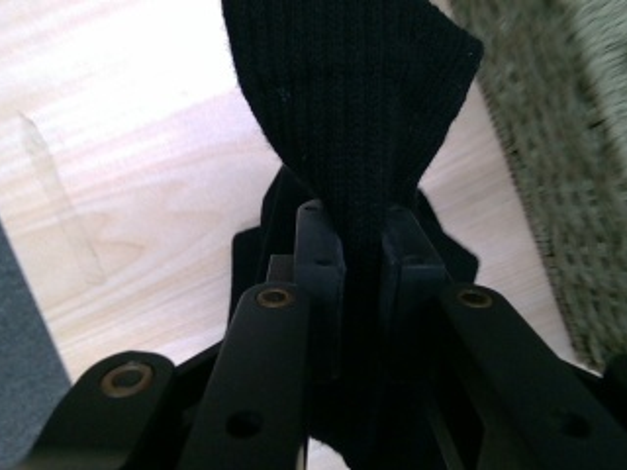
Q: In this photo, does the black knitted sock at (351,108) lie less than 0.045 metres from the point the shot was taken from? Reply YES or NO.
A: NO.
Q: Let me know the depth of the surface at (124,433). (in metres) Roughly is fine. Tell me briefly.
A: The estimated depth of the surface at (124,433) from the camera is 0.05 metres.
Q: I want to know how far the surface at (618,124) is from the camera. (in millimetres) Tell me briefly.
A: Looking through the camera, the surface at (618,124) is about 135 millimetres away.
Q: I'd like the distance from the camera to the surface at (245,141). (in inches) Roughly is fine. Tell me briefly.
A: The surface at (245,141) lies at roughly 8 inches from the camera.
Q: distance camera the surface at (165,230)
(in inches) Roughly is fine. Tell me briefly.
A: The distance from the camera to the surface at (165,230) is 8 inches.
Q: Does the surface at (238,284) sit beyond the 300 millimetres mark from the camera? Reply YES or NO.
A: NO.
